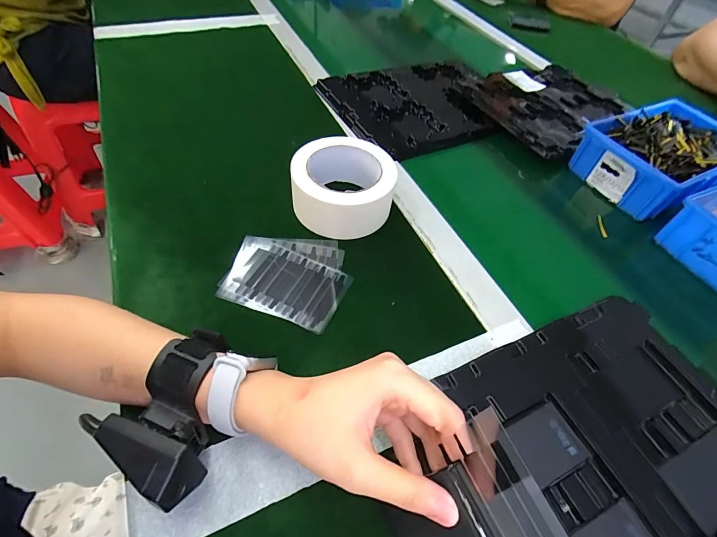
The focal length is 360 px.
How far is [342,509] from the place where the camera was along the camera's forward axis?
24.0 centimetres

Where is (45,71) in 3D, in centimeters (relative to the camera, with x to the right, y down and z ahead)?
(-74.6, -47.0, 85.6)

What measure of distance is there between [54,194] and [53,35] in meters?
0.56

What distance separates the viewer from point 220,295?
1.106 ft

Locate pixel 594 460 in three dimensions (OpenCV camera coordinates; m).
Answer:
(0.176, 0.143, 0.267)

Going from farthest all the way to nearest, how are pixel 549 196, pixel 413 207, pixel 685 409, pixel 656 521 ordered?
pixel 549 196
pixel 413 207
pixel 685 409
pixel 656 521

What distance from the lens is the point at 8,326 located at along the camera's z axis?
24.5 centimetres

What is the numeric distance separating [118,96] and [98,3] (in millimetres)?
388

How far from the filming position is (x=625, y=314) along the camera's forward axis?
0.35 metres

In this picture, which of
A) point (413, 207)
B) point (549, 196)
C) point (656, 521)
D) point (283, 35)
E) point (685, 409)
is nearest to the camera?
point (656, 521)

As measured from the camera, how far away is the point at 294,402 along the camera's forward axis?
0.680 feet

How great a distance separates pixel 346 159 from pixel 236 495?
33.3 cm

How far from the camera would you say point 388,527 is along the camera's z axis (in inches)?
9.32

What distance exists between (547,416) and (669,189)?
0.33m

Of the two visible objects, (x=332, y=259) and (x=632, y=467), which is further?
(x=332, y=259)

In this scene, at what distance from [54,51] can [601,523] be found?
119.4 cm

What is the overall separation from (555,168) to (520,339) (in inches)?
12.37

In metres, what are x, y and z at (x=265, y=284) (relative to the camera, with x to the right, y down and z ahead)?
(-0.090, 0.015, 0.347)

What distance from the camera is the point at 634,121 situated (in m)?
0.50

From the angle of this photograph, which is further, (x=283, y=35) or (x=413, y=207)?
(x=283, y=35)

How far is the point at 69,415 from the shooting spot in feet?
2.12

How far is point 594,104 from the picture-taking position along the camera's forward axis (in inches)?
24.74

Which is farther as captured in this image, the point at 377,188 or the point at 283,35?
the point at 283,35
